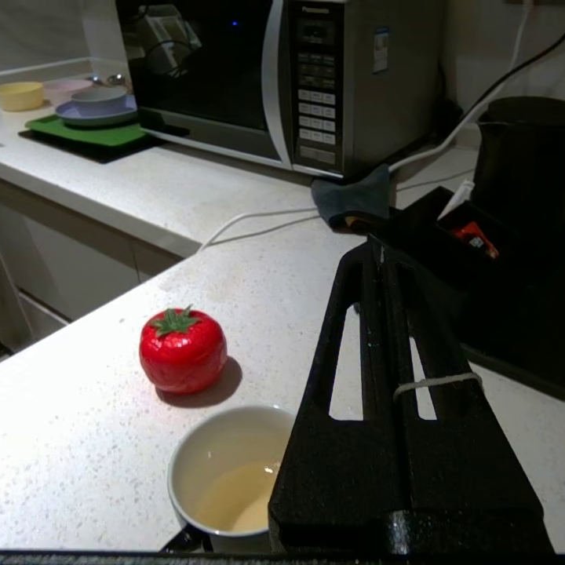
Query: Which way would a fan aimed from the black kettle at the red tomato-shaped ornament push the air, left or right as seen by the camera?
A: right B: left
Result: B
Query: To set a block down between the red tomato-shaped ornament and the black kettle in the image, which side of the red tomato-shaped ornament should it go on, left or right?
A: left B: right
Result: B
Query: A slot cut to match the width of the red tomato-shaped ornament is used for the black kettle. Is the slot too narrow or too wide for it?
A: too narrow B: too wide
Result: A
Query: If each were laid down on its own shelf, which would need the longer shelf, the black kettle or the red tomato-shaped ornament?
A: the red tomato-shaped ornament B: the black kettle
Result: B
